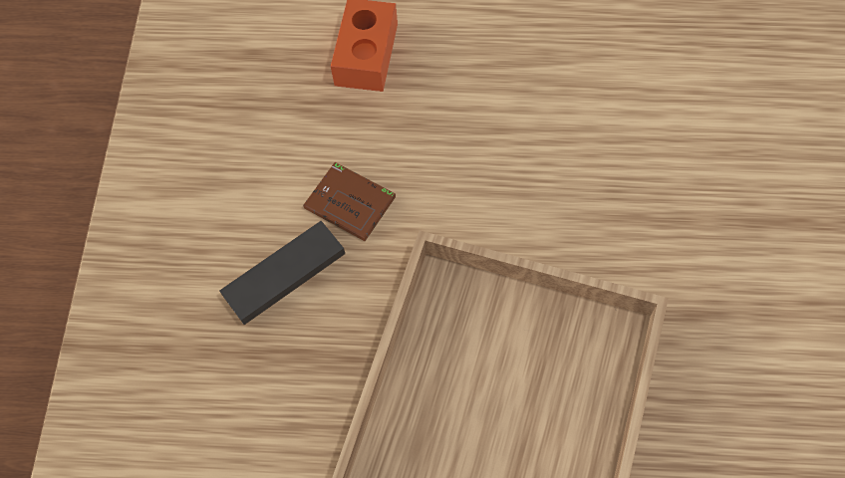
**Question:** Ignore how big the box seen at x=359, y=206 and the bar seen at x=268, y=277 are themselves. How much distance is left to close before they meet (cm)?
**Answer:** Around 0.5 centimetres

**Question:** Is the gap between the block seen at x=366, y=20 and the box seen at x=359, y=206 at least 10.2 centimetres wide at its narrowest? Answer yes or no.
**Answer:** No

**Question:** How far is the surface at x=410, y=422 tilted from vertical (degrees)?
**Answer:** Around 90°

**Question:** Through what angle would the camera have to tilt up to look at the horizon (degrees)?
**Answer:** Around 65°

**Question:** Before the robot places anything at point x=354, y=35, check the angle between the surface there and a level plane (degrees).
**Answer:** Around 1°

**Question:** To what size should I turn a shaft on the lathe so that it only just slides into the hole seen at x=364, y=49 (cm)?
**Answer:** Around 1.9 centimetres

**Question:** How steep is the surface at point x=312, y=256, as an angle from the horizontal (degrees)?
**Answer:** Around 0°

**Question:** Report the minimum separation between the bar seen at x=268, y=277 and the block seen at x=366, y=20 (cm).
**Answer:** Around 11.7 centimetres

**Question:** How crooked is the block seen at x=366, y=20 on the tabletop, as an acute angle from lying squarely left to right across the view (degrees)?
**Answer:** Around 81°

